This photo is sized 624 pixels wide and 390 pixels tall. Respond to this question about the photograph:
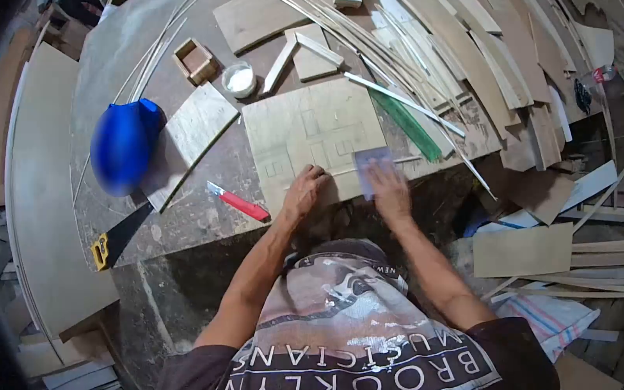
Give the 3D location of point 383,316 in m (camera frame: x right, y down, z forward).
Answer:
(0.076, 0.137, 0.236)

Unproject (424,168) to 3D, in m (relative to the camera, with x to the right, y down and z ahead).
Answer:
(0.302, -0.072, 0.595)

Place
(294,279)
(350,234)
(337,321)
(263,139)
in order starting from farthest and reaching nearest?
(350,234) > (263,139) > (294,279) > (337,321)

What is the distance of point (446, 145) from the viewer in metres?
0.580

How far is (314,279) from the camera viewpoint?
0.370m

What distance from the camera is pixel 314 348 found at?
0.206 m

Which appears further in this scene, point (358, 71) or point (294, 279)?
point (358, 71)

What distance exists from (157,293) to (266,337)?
1845mm

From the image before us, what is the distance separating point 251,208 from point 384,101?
17.40 inches

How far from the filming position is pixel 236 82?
0.683 m

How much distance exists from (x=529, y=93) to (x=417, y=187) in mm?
942

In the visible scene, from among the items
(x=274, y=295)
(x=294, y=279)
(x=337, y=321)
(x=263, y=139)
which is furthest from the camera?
(x=263, y=139)

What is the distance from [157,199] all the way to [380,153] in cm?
63.1

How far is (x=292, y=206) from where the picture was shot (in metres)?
0.511

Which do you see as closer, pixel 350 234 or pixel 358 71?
pixel 358 71

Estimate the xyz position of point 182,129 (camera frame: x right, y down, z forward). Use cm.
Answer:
(-36.9, -17.6, 58.6)

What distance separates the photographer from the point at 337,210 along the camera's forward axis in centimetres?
139.8

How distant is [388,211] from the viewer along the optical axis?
0.524 meters

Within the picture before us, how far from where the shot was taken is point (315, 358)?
0.628ft

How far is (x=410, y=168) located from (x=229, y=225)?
1.648 ft

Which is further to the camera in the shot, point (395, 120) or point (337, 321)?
point (395, 120)

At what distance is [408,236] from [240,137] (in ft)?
1.547

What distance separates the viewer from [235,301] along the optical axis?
0.317 m
